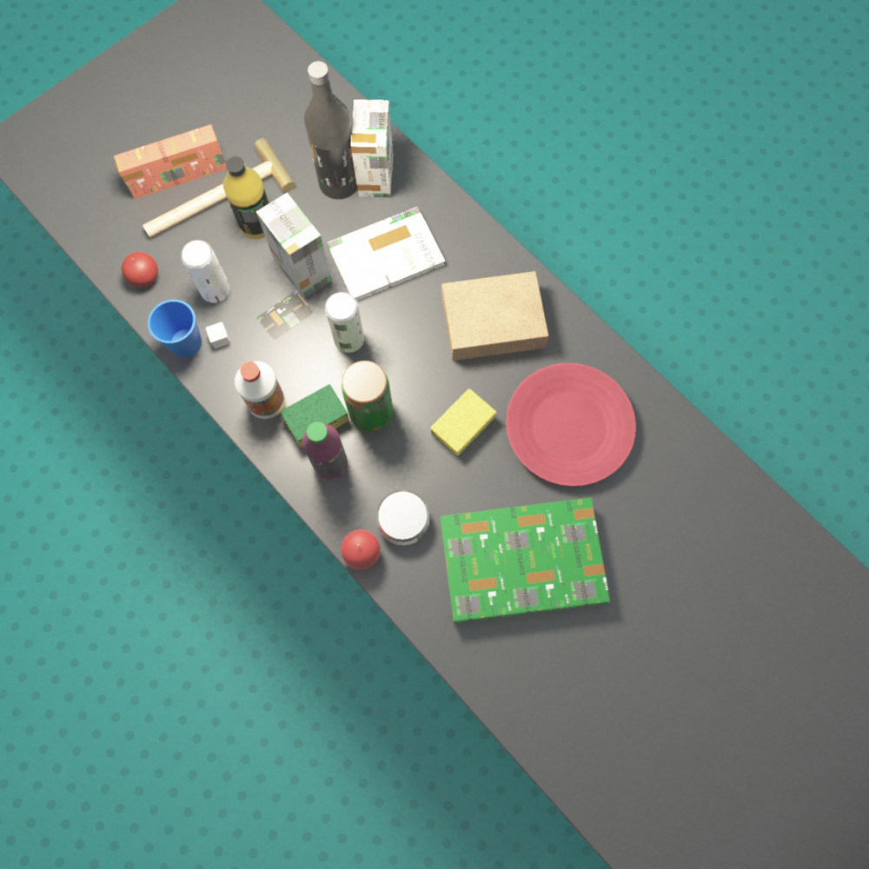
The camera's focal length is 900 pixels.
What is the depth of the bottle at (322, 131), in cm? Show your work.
Real size ≈ 7.2 cm
Edge pixels: (308, 135), (350, 125)
Apparent size = √((350 - 308)² + (135 - 125)²) = 43 px
Distance = focal length × real size / apparent size = 900 × 7.2 / 43 = 150.7 cm
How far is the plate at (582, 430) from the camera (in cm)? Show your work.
Real size ≈ 21.4 cm
Edge pixels: (512, 395), (628, 453)
Apparent size = √((628 - 512)² + (453 - 395)²) = 130 px
Distance = focal length × real size / apparent size = 900 × 21.4 / 130 = 148.2 cm
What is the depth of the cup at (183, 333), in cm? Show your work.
Real size ≈ 9.9 cm
Edge pixels: (156, 306), (199, 349)
Apparent size = √((199 - 156)² + (349 - 306)²) = 61 px
Distance = focal length × real size / apparent size = 900 × 9.9 / 61 = 146.1 cm
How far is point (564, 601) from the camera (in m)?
1.395
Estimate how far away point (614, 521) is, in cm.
146.6
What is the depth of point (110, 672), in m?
1.985
